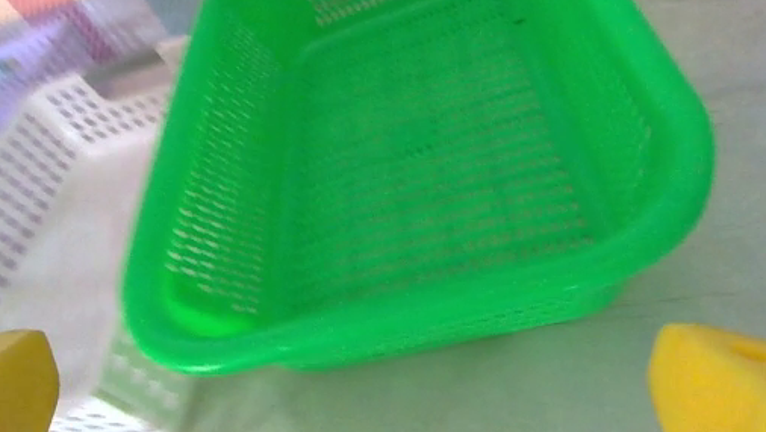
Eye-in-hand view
Along the approach direction, how far must the gripper still advance to reach the green basket located at <668, 146>?
1. 0.277 metres
2. 0.605 metres
3. 0.127 metres
=> 3.
If you want to line up with the green basket located at <668, 146>, is it a left or a right move?
1. left
2. right
=> 2.
